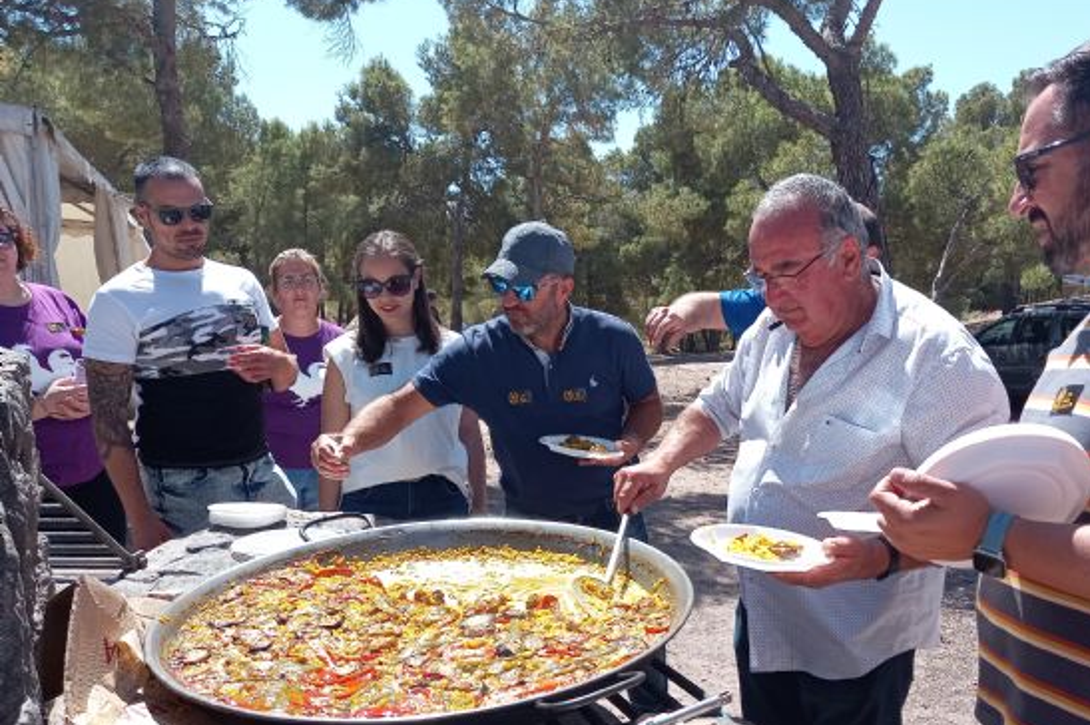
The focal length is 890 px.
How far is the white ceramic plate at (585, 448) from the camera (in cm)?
283.0
